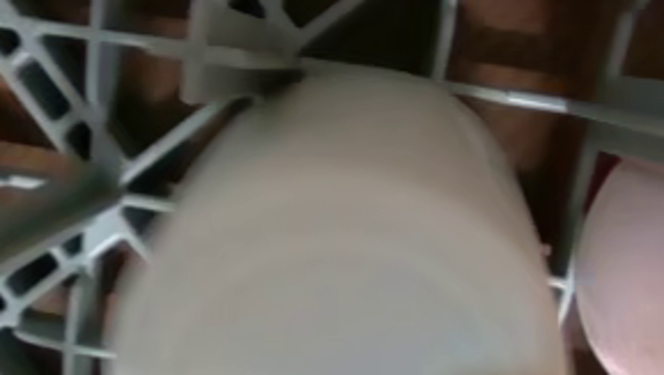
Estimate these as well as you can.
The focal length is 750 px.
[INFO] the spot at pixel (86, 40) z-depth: 17.6 cm
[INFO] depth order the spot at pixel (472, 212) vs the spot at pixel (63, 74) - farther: The spot at pixel (63, 74)
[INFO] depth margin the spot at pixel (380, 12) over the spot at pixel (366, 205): 10.0 cm
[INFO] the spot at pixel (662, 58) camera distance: 18.5 cm
